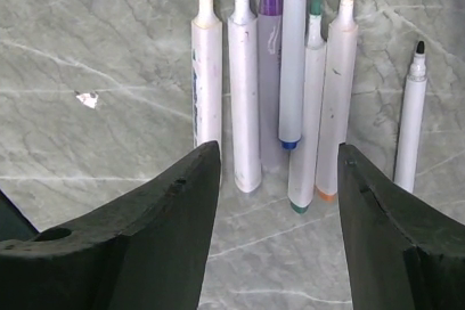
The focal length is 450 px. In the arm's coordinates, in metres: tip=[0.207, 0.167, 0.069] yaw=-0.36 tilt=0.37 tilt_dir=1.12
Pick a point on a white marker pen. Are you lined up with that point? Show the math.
White marker pen: pixel (242, 23)
Where the gripper would land: (276, 85)
Offset right in the image: about -0.014 m
Offset up in the image: about 0.028 m
Image right, in the arm's axes = (cos(yaw), sin(yaw)) = (cos(-0.36), sin(-0.36)) = (0.936, -0.352)
Image up, in the arm's axes = (-sin(yaw), cos(yaw)) = (0.352, 0.936)
Move = offset right * image right + offset up * image up = -0.014 * (0.936, -0.352) + 0.028 * (0.352, 0.936) = (-0.003, 0.031) m
New position = tip + move = (0.207, 0.167) + (-0.003, 0.031) = (0.204, 0.198) m
Distance to move = sqrt((-0.003)^2 + 0.031^2) = 0.031 m
Lined up (within 0.02 m)? 0.031 >= 0.02, so no
